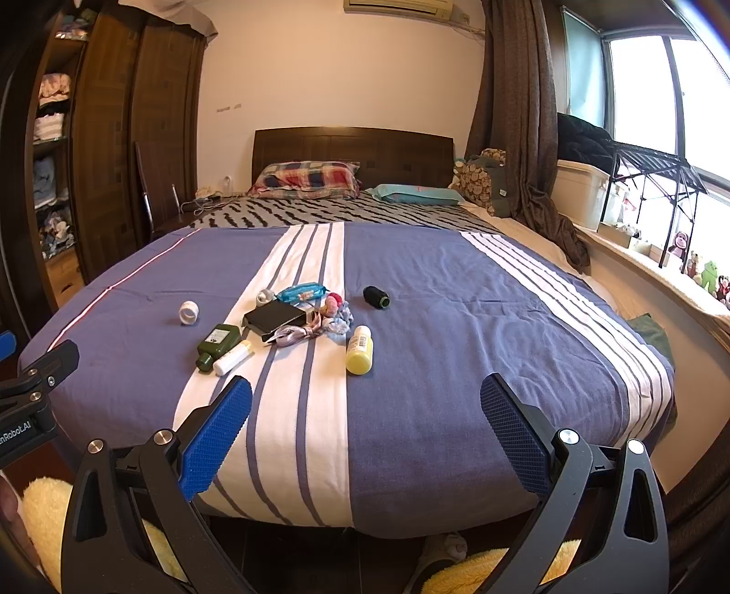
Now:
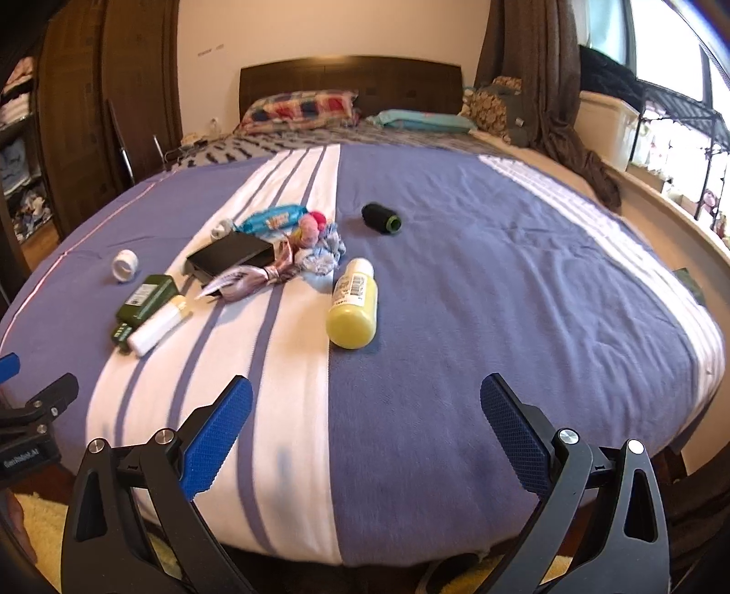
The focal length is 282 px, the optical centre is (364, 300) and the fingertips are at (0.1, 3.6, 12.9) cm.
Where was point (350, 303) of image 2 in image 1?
[359, 349]
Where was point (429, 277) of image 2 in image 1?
[404, 338]
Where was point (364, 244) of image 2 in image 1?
[365, 316]
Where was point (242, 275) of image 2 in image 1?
[291, 331]
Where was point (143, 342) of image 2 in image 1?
[225, 367]
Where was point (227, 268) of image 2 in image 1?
[279, 326]
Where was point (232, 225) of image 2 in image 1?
[272, 295]
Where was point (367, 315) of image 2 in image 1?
[368, 356]
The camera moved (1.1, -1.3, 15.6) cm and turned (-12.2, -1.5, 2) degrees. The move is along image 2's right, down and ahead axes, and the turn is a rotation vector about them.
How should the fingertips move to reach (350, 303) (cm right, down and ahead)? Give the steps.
Match in image 1: (359, 349)
Lens distortion: too large to triangulate
Depth by eye ≈ 16.9 cm
Right of the camera = (x - centre x) × depth / focal length = (350 - 364) × 16.9 / 282 = -0.8 cm
Down from the camera = (y - centre y) × depth / focal length = (303 - 300) × 16.9 / 282 = 0.2 cm
From the fingertips = (right, down, depth) - fingertips = (-0.8, 0.2, 16.9) - (0.1, 3.6, 12.9) = (-0.9, -3.4, 4.0) cm
Between the fingers? no
